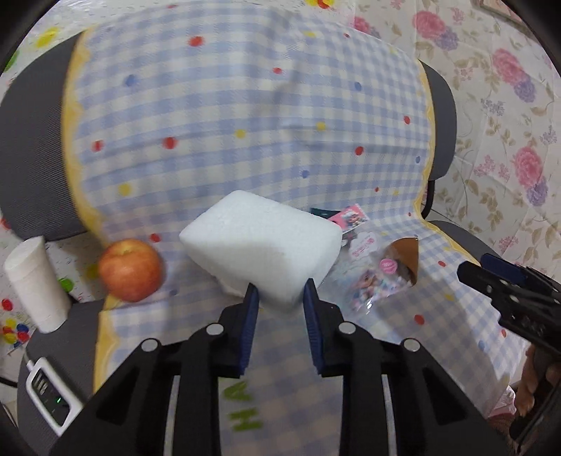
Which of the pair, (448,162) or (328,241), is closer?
(328,241)

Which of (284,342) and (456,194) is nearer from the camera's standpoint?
(284,342)

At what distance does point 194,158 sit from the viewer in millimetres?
193

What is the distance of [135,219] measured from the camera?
20.8 cm

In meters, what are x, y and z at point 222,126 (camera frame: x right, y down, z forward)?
(-0.056, -0.109, 0.188)

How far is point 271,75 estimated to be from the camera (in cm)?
18.6

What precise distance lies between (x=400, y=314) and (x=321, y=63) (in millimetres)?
316

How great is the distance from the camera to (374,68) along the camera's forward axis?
0.23 meters

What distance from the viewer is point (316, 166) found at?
0.27 m

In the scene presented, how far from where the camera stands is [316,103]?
227mm

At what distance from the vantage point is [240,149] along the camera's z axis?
0.21m

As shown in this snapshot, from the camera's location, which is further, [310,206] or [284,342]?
[310,206]

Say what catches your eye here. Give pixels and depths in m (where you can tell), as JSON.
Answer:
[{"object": "white foam block", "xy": [261, 247], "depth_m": 0.132}, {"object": "red apple", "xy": [130, 269], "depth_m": 0.189}, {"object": "green light", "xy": [59, 400]}, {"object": "white paper roll", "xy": [37, 284]}]

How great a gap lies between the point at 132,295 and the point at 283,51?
32.6cm

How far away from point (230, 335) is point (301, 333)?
126 mm

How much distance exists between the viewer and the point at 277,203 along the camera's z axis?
0.16m

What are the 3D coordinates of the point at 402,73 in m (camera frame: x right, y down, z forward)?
(0.216, -0.288, 0.253)

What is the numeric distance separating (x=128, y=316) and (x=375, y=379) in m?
0.25
